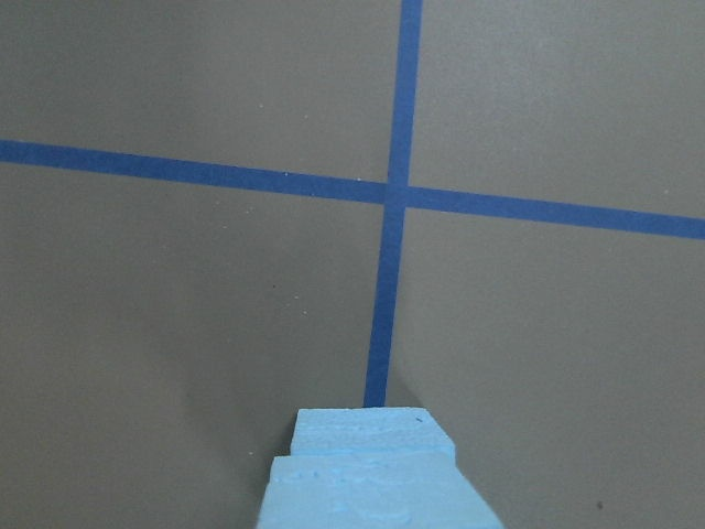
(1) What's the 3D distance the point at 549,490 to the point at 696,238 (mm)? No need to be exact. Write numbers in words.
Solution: one hundred forty-one millimetres
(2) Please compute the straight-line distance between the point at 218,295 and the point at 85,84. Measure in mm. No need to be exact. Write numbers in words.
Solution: one hundred fourteen millimetres
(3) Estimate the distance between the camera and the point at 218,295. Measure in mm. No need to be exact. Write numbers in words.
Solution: two hundred thirty-four millimetres
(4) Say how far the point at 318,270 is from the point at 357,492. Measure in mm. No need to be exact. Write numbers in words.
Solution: one hundred nineteen millimetres
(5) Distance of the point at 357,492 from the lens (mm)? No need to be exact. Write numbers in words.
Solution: one hundred thirty-four millimetres
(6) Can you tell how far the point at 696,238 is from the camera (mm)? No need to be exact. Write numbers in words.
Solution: two hundred forty-eight millimetres
